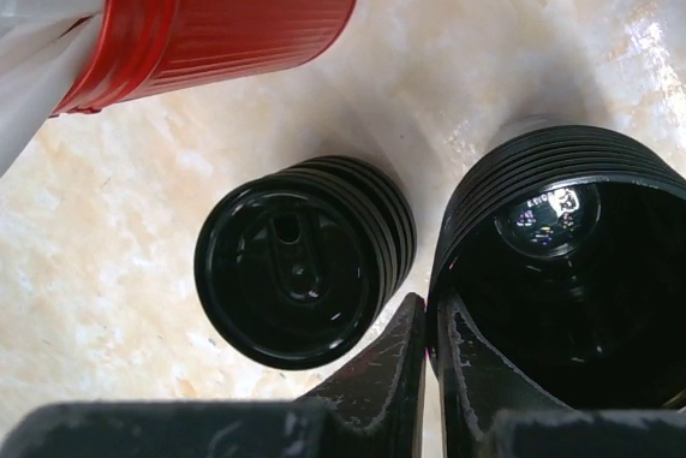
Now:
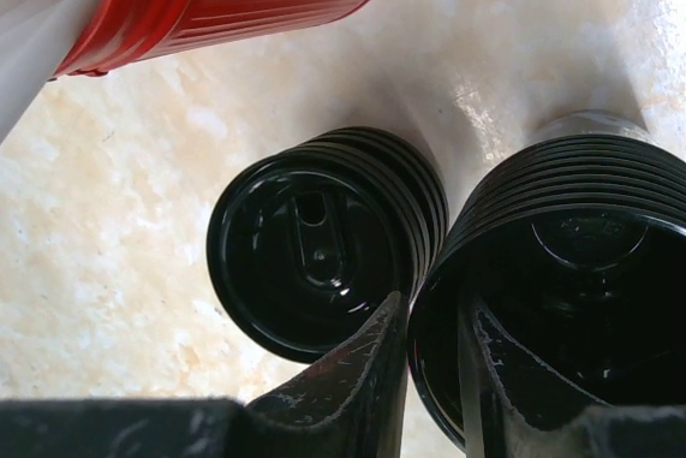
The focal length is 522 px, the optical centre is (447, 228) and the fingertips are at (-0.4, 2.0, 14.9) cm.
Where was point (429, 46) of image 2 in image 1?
[387, 80]
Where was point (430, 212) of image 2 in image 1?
[396, 226]
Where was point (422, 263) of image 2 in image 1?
[389, 272]
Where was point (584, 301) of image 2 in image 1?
[553, 286]
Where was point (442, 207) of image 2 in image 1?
[408, 220]
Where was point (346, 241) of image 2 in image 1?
[320, 256]
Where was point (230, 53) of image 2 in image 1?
[212, 100]
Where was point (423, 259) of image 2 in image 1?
[390, 268]
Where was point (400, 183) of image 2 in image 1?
[367, 201]
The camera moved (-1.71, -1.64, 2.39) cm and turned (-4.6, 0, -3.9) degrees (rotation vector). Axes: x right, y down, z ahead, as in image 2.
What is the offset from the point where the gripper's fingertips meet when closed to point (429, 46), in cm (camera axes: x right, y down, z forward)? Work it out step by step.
Same point in image 1: (387, 80)
Lens distortion: small
Corrected for the turn = (387, 80) rotated by (4.6, 0, 3.9) degrees = (397, 30)
Shift in x = 397 − 429 = -32 px
Pixels from centre = 397 − 447 = -50 px
Depth = (focal length × move right − pixels from centre × move ahead) / shift = (522 × (-1.71) − (-50) × 2.39) / (-32) = (-892.62 − (-119.5)) / (-32) = -773.12 / (-32) = 24.2 cm
Right of the camera = (x − centre x) × depth / focal length = (429 − 447) × 24.2 / 522 = -0.8 cm
Down from the camera = (y − centre y) × depth / focal length = (46 − 228) × 24.2 / 522 = -8.4 cm
From the fingertips = (right, down, depth) − fingertips = (-0.8, -8.4, 24.2) − (-0.4, 2.0, 14.9) = (-0.4, -10.4, 9.3) cm
Between the fingers? no
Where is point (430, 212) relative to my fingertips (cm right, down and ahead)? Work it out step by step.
Same point in image 1: (396, 226)
Lens distortion: small
Corrected for the turn = (396, 226) rotated by (4.6, 0, 3.9) degrees = (397, 181)
Shift in x = 397 − 430 = -33 px
Pixels from centre = 397 − 447 = -50 px
Depth = (focal length × move right − pixels from centre × move ahead) / shift = (522 × (-1.71) − (-50) × 2.39) / (-33) = (-892.62 − (-119.5)) / (-33) = -773.12 / (-33) = 23.4 cm
Right of the camera = (x − centre x) × depth / focal length = (430 − 447) × 23.4 / 522 = -0.8 cm
Down from the camera = (y − centre y) × depth / focal length = (212 − 228) × 23.4 / 522 = -0.7 cm
From the fingertips = (right, down, depth) − fingertips = (-0.8, -0.7, 23.4) − (-0.4, 2.0, 14.9) = (-0.4, -2.7, 8.5) cm
Between the fingers? no
